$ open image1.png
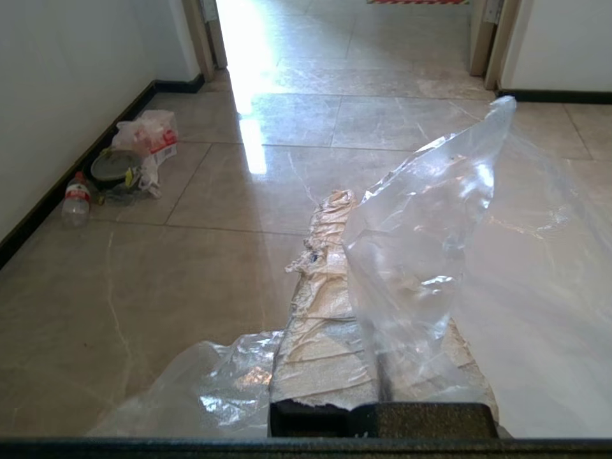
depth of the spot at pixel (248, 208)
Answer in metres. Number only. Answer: 1.172
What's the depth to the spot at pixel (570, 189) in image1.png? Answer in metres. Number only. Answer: 1.147
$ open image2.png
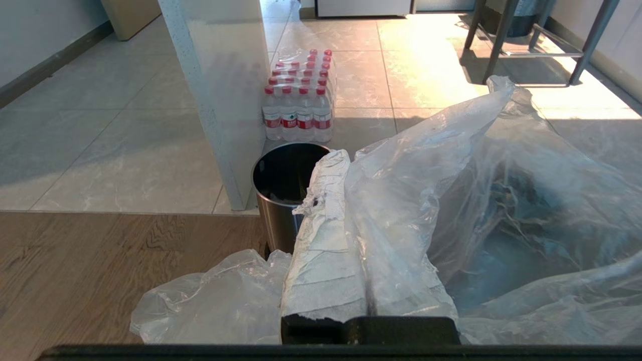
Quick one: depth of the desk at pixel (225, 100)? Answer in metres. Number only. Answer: 0.838
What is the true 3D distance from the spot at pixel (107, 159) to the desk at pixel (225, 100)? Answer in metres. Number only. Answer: 0.694
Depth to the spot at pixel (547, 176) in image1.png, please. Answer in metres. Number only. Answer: 1.192
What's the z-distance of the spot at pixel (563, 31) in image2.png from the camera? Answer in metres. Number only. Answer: 1.791
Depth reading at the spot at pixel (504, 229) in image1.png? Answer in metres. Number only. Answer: 1.048
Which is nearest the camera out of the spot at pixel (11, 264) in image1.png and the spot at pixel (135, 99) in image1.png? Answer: spot at pixel (11, 264) in image1.png
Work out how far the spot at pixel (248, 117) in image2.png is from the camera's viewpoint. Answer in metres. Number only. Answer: 1.038
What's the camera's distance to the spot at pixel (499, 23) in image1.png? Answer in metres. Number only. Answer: 1.480
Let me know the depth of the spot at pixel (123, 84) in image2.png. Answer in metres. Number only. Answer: 1.651
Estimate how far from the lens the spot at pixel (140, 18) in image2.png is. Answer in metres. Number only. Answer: 2.211
